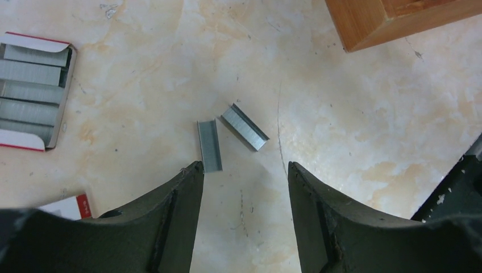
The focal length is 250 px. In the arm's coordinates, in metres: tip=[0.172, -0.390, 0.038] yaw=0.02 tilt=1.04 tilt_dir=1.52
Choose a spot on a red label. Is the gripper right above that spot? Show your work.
Red label: pixel (82, 203)
Going straight down, the gripper lands at: (240, 169)
Offset right in the image ≈ -0.100 m
Offset up in the image ≈ -0.022 m
Image right, in the arm's axes = (cos(yaw), sin(yaw)) = (cos(0.02), sin(0.02)) = (1.000, 0.020)
Image up, in the arm's axes = (-sin(yaw), cos(yaw)) = (-0.020, 1.000)
Move = offset right · image right + offset up · image up = -0.100 · (1.000, 0.020) + (-0.022) · (-0.020, 1.000) = (-0.100, -0.024) m
Target = tip + move = (0.172, -0.390) + (-0.100, -0.024) = (0.072, -0.414) m
Distance to move = √((-0.100)² + (-0.024)²) = 0.103 m
Lined up (within 0.02 m)? 0.103 ≥ 0.02, so no
